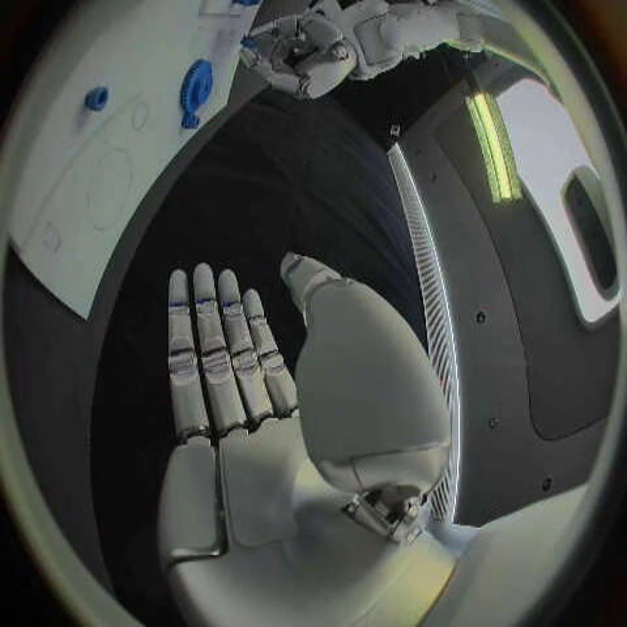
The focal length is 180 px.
(1) How far does the spot at (x=452, y=176) lie from the point of view of this shot, in meters? Roughly is fine. Format: JSON
Solution: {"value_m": 1.4}
(2) If you measured straight from the spot at (x=463, y=290) to the spot at (x=456, y=231) with a ruler, what would you get, in meters? Roughly is fine. Format: JSON
Solution: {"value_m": 0.5}
(3) How far is the spot at (x=440, y=230) located from the spot at (x=452, y=176), in meters? Roughly is fine. Format: JSON
Solution: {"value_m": 0.6}
(4) Of the spot at (x=463, y=290) and the spot at (x=446, y=250), which is a longer way from the camera? Format: JSON
Solution: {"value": "spot at (x=446, y=250)"}
(5) Please determine how far apart the spot at (x=446, y=250) and the spot at (x=450, y=196) are. Use meters. Roughly is fine. Format: JSON
Solution: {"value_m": 0.5}
(6) 0.9 m — is the spot at (x=440, y=230) closer than that to the camera? Format: JSON
Solution: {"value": false}
